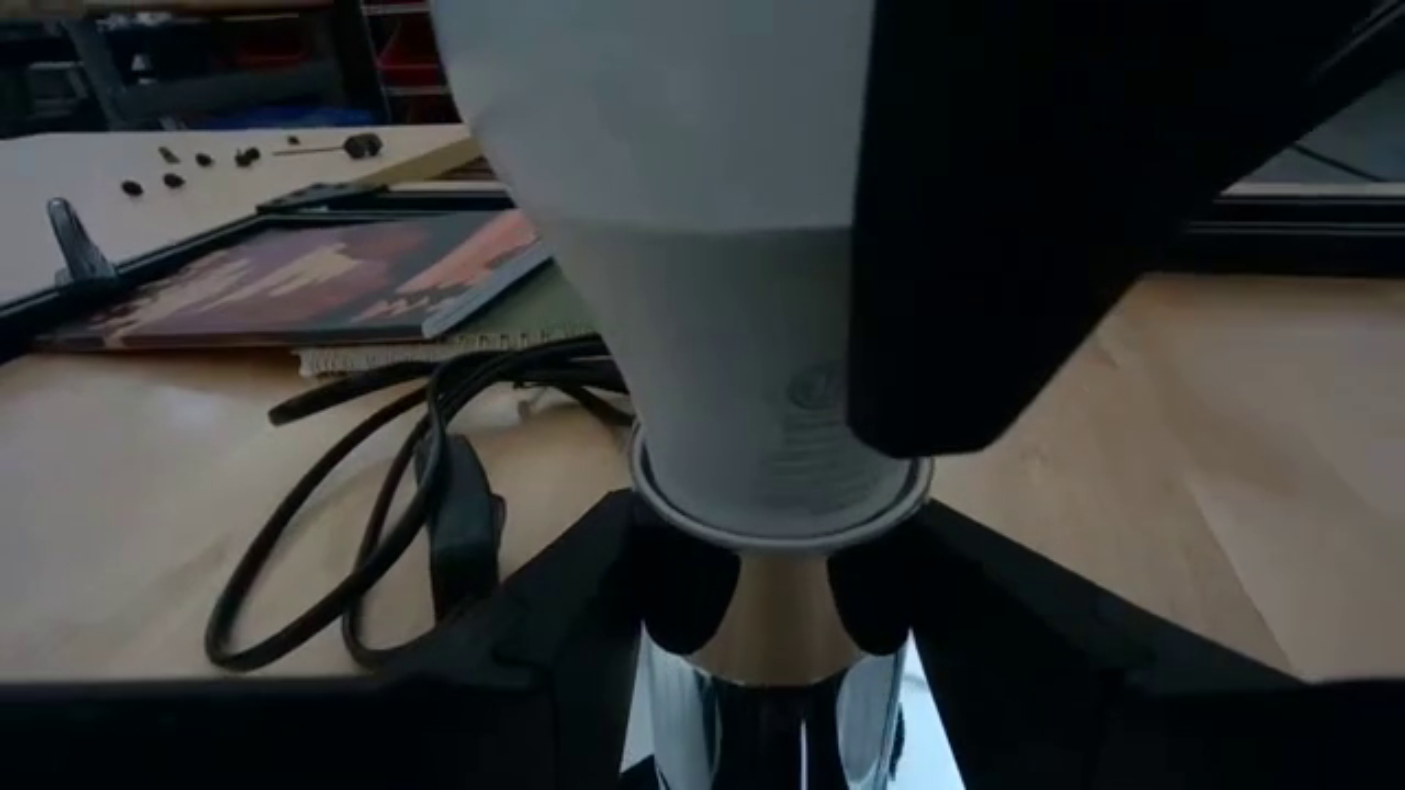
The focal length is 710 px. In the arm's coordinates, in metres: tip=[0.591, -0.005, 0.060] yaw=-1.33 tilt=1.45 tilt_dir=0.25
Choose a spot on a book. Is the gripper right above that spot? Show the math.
Book: at (378, 281)
Where the gripper would land: (767, 770)
Gap right in the picture ≈ -0.163 m
Gap up in the picture ≈ 0.221 m
Picture right, in the arm's axes = (cos(yaw), sin(yaw)) = (cos(-1.33), sin(-1.33)) = (0.238, -0.971)
Picture up, in the arm's axes = (-sin(yaw), cos(yaw)) = (0.971, 0.238)
Move = gap right × picture right + gap up × picture up = -0.163 × (0.238, -0.971) + 0.221 × (0.971, 0.238) = (0.176, 0.211) m
New position = tip + move = (0.591, -0.005) + (0.176, 0.211) = (0.767, 0.206) m
Distance to move = √(0.176² + 0.211²) = 0.275 m
Lined up (within 0.02 m)? 0.275 ≥ 0.02, so no
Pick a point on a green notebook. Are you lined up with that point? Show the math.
Green notebook: at (534, 317)
Where the gripper would land: (767, 770)
Gap right in the picture ≈ -0.083 m
Gap up in the picture ≈ 0.183 m
Picture right, in the arm's axes = (cos(yaw), sin(yaw)) = (cos(-1.33), sin(-1.33)) = (0.238, -0.971)
Picture up, in the arm's axes = (-sin(yaw), cos(yaw)) = (0.971, 0.238)
Move = gap right × picture right + gap up × picture up = -0.083 × (0.238, -0.971) + 0.183 × (0.971, 0.238) = (0.158, 0.124) m
New position = tip + move = (0.591, -0.005) + (0.158, 0.124) = (0.749, 0.119) m
Distance to move = √(0.158² + 0.124²) = 0.201 m
Lined up (within 0.02 m)? 0.201 ≥ 0.02, so no
